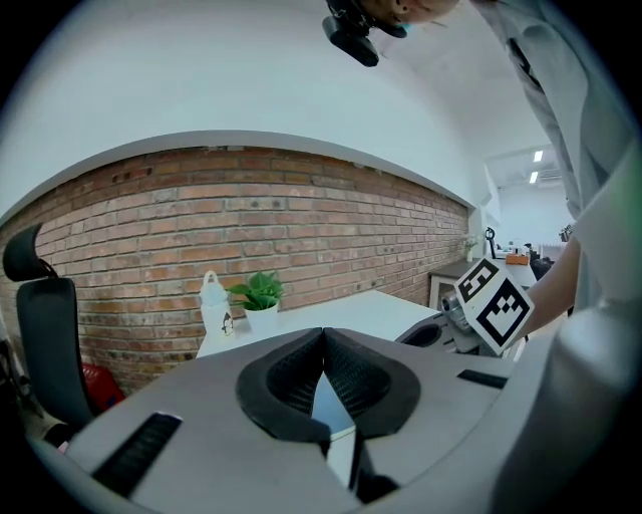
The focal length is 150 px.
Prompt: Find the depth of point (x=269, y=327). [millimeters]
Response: Roughly 440 mm.

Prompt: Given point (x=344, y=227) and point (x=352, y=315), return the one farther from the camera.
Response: Point (x=344, y=227).

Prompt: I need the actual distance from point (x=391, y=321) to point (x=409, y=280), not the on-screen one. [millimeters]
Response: Roughly 673 mm.

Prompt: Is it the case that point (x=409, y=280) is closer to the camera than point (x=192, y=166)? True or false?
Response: False.

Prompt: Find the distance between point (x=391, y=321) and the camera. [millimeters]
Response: Roughly 485 mm.

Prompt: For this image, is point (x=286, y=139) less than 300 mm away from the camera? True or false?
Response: False.

